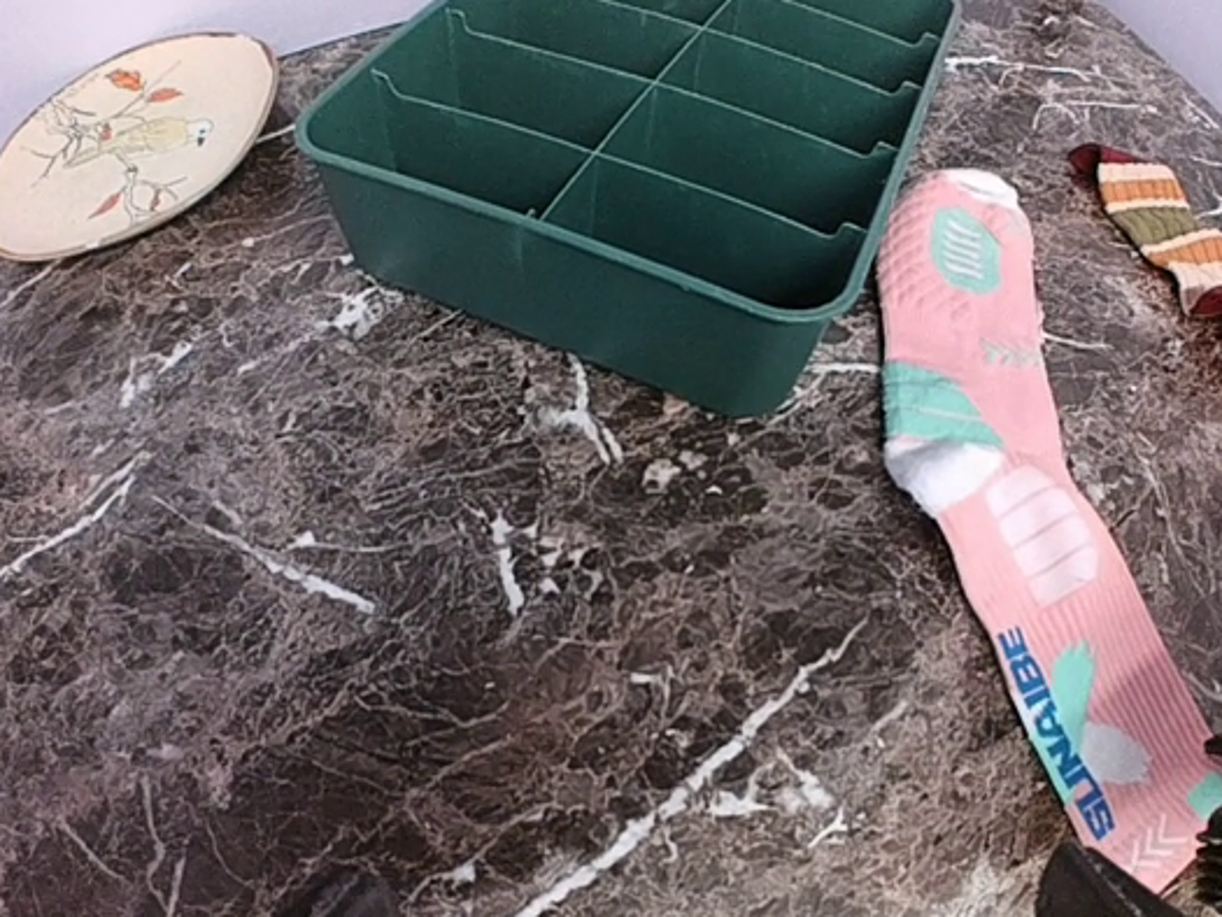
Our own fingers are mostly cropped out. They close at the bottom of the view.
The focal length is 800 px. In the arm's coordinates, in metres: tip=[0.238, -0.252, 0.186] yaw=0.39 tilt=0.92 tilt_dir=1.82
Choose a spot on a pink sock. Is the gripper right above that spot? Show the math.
Pink sock: at (1118, 729)
Going straight down, the gripper lands at: (631, 892)
Gap right in the image ≈ 0.197 m
Gap up in the image ≈ 0.050 m
Image right, in the arm's axes = (cos(yaw), sin(yaw)) = (cos(0.39), sin(0.39)) = (0.925, 0.380)
Image up, in the arm's axes = (-sin(yaw), cos(yaw)) = (-0.380, 0.925)
Move = gap right × image right + gap up × image up = 0.197 × (0.925, 0.380) + 0.050 × (-0.380, 0.925) = (0.163, 0.121) m
Goal = tip + move = (0.238, -0.252) + (0.163, 0.121) = (0.401, -0.131) m
Length of the move = √(0.163² + 0.121²) = 0.203 m
Lined up (within 0.02 m)? 0.203 ≥ 0.02, so no
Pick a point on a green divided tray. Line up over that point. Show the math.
Green divided tray: at (631, 147)
Going straight down, the gripper lands at: (631, 892)
Gap right in the image ≈ -0.012 m
Gap up in the image ≈ 0.295 m
Image right, in the arm's axes = (cos(yaw), sin(yaw)) = (cos(0.39), sin(0.39)) = (0.925, 0.380)
Image up, in the arm's axes = (-sin(yaw), cos(yaw)) = (-0.380, 0.925)
Move = gap right × image right + gap up × image up = -0.012 × (0.925, 0.380) + 0.295 × (-0.380, 0.925) = (-0.123, 0.268) m
Goal = tip + move = (0.238, -0.252) + (-0.123, 0.268) = (0.115, 0.016) m
Length of the move = √((-0.123)² + 0.268²) = 0.295 m
Lined up to begin with (within 0.02 m)? 0.295 ≥ 0.02, so no
